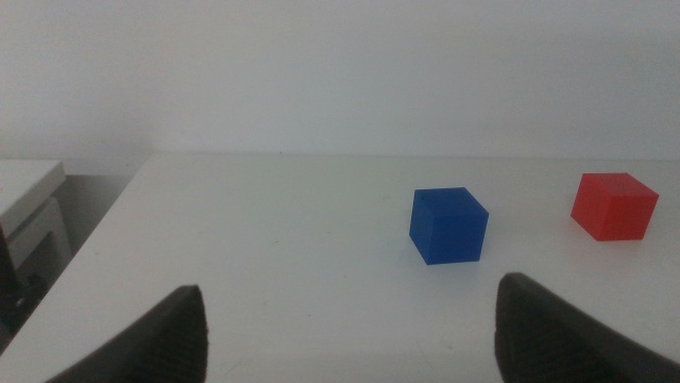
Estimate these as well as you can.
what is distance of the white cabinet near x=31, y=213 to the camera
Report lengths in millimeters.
568 mm
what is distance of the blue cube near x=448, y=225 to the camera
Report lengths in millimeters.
423 mm
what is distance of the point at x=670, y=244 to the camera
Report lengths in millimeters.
494 mm
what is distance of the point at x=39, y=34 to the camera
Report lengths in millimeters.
583 mm
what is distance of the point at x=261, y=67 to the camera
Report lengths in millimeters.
611 mm
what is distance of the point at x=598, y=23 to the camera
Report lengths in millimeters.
599 mm
